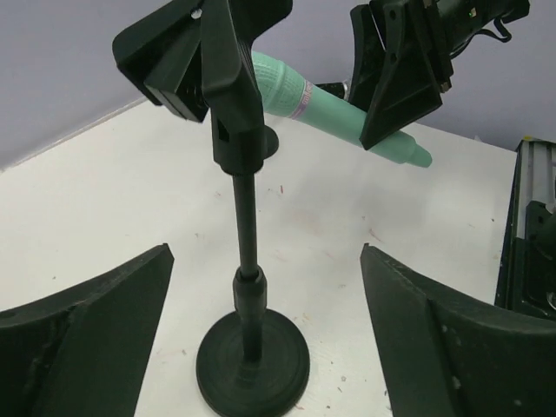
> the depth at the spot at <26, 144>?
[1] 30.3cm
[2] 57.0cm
2
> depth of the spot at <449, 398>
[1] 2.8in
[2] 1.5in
1
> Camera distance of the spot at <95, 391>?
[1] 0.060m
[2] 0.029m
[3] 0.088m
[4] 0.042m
3
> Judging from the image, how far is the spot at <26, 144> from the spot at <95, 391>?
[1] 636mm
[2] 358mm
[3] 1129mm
1
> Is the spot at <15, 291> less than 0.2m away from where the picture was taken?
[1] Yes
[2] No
2
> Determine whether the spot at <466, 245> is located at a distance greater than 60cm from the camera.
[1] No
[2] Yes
1
